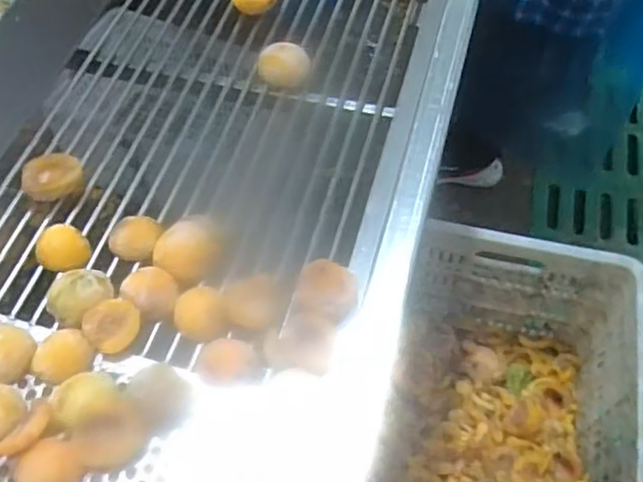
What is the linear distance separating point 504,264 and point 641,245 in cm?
83.5

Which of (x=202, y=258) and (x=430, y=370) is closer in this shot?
(x=202, y=258)

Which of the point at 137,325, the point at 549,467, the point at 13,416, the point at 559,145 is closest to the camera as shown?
the point at 13,416

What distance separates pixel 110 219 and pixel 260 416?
292 millimetres

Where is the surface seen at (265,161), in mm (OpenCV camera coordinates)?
(-66, -93, 761)

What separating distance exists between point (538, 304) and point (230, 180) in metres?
0.64

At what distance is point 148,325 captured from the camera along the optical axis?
2.040 feet

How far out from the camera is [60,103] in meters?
0.80

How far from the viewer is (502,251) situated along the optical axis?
1.09 meters

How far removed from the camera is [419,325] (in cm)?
126.7

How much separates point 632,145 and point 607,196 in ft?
0.74

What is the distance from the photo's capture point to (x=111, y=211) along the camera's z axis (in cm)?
72.5

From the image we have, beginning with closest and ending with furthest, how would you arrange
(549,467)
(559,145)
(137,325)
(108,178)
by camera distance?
(137,325), (108,178), (549,467), (559,145)

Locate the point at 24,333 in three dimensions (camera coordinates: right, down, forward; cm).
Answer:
(-28.5, 8.9, 61.5)

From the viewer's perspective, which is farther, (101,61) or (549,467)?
(549,467)

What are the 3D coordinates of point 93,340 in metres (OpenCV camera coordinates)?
(-0.215, 0.094, 0.609)

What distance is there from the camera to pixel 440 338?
4.039 feet

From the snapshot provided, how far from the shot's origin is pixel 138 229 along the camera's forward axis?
683 mm

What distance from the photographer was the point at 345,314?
0.60 metres

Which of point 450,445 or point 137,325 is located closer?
point 137,325

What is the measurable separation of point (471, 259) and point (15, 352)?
74.4 centimetres

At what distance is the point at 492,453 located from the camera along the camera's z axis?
1029 mm

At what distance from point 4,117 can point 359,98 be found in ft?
1.45
